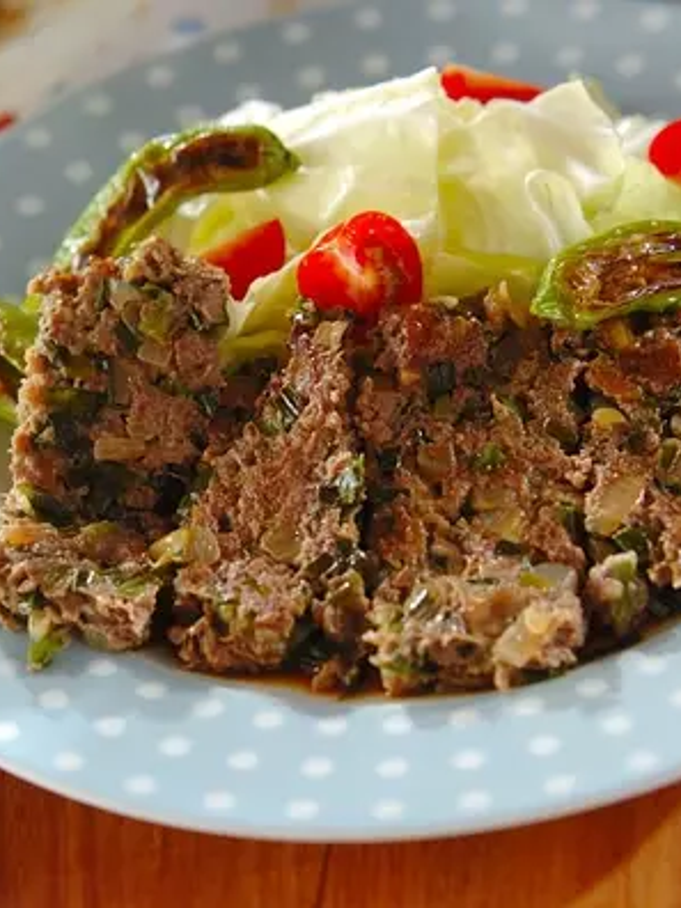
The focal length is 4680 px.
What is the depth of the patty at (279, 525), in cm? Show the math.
Opposite edges: (315, 322), (265, 673)
Physical size ~ 6.5 cm
Size in pixels = sqrt((315 - 265)**2 + (673 - 322)**2) = 355 px
Distance from the camera = focal length * physical size / size in pixels = 4680 * 6.5 / 355 = 85.7 cm
